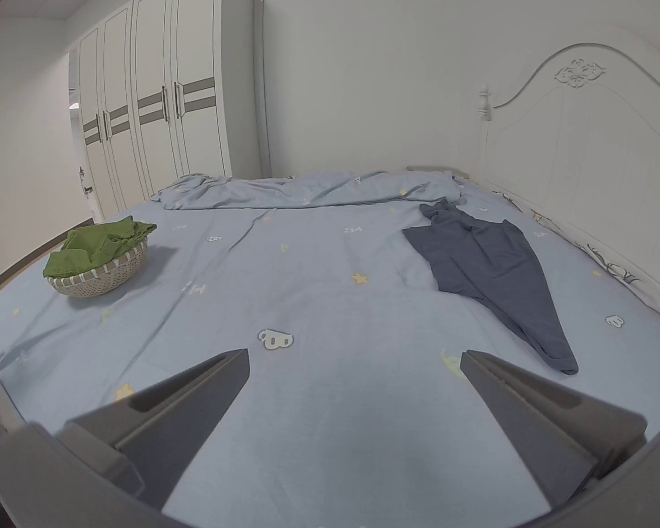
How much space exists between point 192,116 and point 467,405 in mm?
1812

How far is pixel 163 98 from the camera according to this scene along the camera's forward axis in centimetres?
115.2

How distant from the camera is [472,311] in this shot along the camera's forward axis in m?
0.339

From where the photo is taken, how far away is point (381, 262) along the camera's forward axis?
0.493 meters

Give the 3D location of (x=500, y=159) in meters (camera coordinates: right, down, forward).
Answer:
(0.836, -0.503, 0.900)

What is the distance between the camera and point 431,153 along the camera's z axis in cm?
161.9

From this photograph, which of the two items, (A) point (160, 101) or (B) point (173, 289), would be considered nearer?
(B) point (173, 289)

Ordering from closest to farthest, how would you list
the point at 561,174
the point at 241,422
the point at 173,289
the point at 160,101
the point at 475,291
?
the point at 241,422 → the point at 475,291 → the point at 173,289 → the point at 561,174 → the point at 160,101

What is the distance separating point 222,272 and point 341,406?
1.212 feet

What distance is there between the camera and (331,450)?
19.5cm

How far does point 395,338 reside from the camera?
312 millimetres

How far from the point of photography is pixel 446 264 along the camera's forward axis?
0.453 meters

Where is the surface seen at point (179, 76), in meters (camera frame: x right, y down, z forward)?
(-1.001, -1.161, 1.076)

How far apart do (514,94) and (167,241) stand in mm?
1494

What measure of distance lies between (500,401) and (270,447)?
223 millimetres

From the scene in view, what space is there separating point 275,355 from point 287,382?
0.149ft

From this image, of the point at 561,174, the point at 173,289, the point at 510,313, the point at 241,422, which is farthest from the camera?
the point at 561,174

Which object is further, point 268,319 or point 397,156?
point 397,156

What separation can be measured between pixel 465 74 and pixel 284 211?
1578mm

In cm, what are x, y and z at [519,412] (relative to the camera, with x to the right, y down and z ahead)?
(5.6, 4.7, 5.1)

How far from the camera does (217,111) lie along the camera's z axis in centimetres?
119.2

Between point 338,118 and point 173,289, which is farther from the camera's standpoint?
point 338,118

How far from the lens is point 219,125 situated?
4.062 ft
